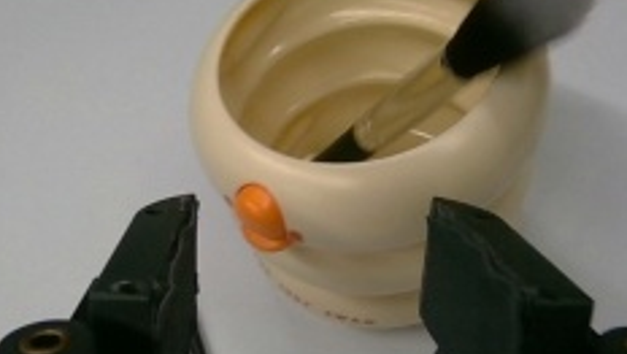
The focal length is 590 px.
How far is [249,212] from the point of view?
0.153m

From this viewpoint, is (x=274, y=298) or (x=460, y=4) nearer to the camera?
(x=460, y=4)

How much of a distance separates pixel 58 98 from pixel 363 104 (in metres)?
0.188

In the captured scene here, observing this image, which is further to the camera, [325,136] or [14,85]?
[14,85]

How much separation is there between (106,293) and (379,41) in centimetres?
16.4

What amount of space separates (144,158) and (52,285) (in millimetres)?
75

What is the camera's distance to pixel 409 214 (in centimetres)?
15.1

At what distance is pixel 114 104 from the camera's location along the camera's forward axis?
12.27 inches

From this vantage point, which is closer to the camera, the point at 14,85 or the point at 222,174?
the point at 222,174

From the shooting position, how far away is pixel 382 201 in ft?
0.487

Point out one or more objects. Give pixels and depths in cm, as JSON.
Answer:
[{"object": "brush", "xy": [471, 41], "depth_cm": 14.7}]

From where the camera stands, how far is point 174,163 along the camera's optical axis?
0.281 metres

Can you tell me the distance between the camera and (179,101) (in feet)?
0.990

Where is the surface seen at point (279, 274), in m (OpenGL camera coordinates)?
(-0.012, -0.035, -0.207)

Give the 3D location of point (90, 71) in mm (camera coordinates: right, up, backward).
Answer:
(-129, 61, -330)

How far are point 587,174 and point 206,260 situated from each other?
160 mm

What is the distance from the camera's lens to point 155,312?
7.0cm

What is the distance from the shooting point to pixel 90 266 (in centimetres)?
26.0
